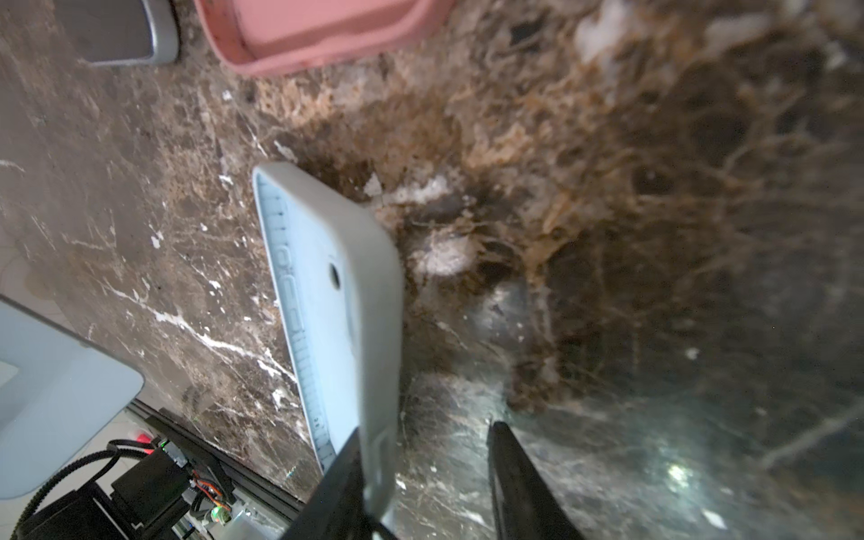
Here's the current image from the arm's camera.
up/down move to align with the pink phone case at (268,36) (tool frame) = Up 10.3 centimetres.
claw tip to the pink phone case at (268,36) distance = 11.9 centimetres.
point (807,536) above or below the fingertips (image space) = Below.
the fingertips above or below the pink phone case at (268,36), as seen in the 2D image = Below.
